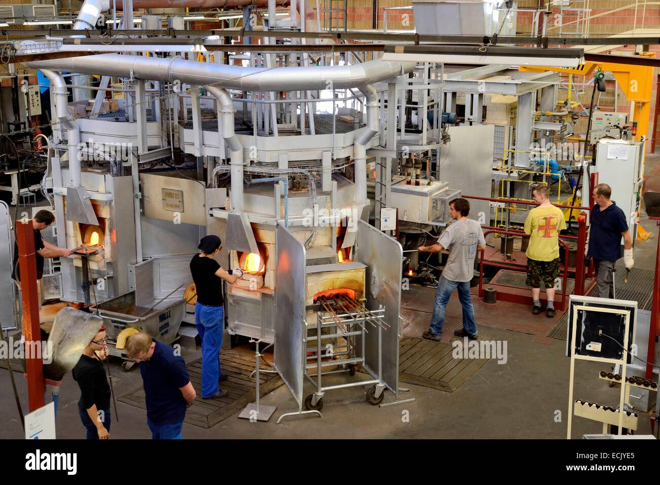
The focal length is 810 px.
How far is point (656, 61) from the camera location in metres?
7.99

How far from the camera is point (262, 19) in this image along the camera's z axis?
1162 centimetres

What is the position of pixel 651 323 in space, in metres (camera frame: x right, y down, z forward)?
(2.93, 0.73, 7.33)

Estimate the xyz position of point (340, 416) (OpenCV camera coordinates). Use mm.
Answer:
(96, 1597, 7406)

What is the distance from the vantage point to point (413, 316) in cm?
974

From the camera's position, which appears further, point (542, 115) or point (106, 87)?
point (542, 115)

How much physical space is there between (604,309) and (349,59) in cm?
600

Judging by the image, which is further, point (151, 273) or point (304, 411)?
point (151, 273)

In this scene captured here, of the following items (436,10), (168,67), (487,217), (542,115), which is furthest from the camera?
(542,115)

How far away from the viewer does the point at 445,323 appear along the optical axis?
948cm

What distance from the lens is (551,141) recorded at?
603 inches

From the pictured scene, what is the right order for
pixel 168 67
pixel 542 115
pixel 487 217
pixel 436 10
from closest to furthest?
pixel 436 10 → pixel 168 67 → pixel 487 217 → pixel 542 115

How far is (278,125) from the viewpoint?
29.8 feet

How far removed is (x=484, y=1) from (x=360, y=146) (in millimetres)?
2297

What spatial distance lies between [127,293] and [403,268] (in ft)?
12.3

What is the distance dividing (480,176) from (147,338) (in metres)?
7.33

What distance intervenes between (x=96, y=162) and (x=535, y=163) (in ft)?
26.7

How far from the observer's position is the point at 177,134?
9445 mm

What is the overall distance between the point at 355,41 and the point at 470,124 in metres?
2.41

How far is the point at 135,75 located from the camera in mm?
8680

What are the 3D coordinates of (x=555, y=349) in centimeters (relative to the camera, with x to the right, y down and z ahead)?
(246, 117, 879)

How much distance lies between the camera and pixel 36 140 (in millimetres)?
16000

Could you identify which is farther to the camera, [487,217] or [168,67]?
[487,217]
